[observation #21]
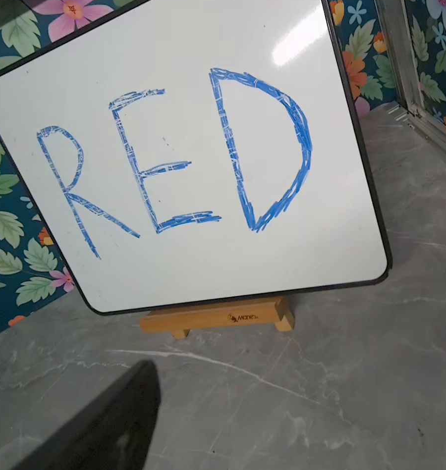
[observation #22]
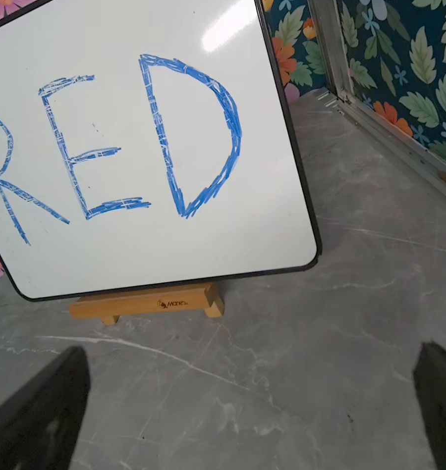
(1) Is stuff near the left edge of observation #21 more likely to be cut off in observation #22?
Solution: Yes
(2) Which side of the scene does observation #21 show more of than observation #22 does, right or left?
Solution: Left
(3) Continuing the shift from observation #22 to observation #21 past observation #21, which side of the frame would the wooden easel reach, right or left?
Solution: Right
